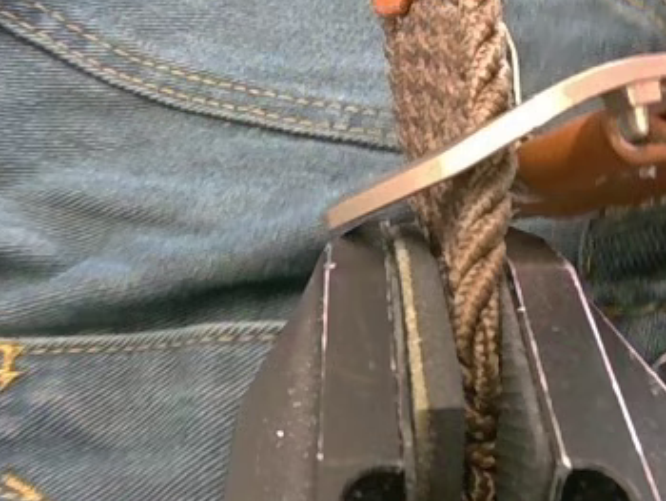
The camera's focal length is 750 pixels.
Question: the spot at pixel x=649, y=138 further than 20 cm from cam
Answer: nope

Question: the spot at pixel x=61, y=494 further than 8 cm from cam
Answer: yep

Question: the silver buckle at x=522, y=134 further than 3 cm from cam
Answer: yep

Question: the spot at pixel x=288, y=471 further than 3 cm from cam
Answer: yep

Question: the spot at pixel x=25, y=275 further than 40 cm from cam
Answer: nope

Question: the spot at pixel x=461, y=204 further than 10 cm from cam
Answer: nope

